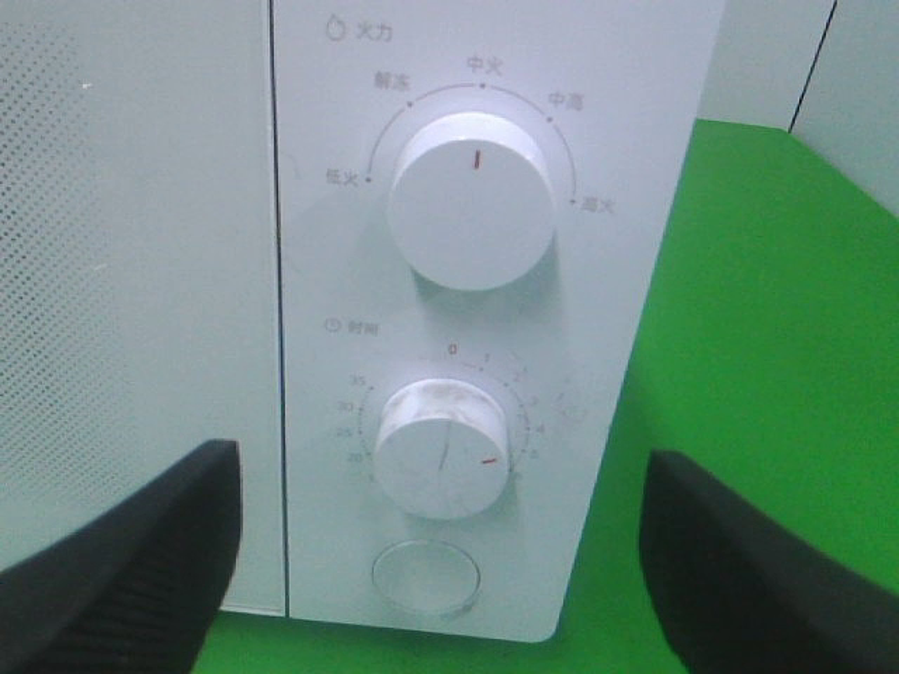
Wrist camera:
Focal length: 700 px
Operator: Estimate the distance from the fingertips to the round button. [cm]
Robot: Close to 12.3 centimetres.
